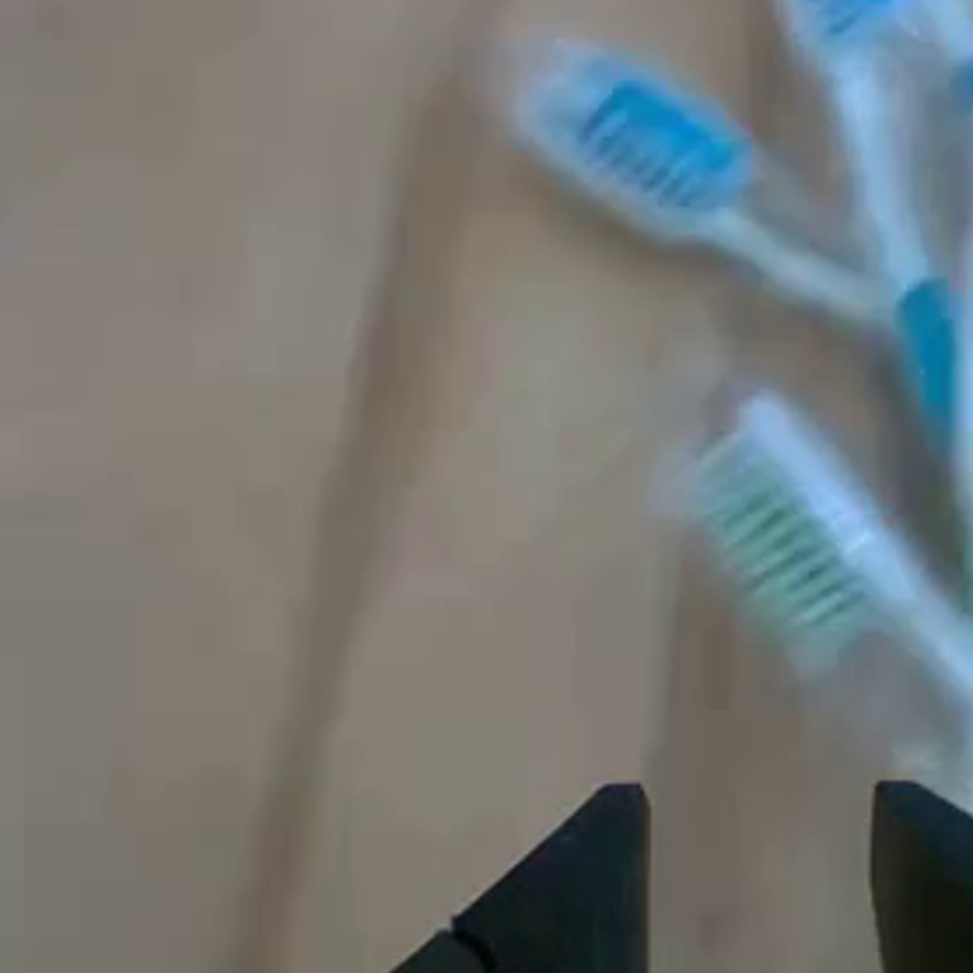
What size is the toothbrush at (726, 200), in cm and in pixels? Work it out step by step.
Physical size: about 6.5 cm
Endpoints: (507, 54), (877, 301)
Size in pixels = sqrt((877 - 507)^2 + (301 - 54)^2) = 445 px
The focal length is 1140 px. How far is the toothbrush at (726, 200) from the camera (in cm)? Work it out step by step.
Depth = focal length * physical size / size in pixels = 1140 * 6.5 / 445 = 16.7 cm
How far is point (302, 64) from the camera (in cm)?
14.7
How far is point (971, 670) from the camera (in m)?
0.165
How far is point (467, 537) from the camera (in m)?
0.146
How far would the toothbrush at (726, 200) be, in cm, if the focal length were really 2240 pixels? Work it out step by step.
Depth = focal length * physical size / size in pixels = 2240 * 6.5 / 445 = 32.7 cm
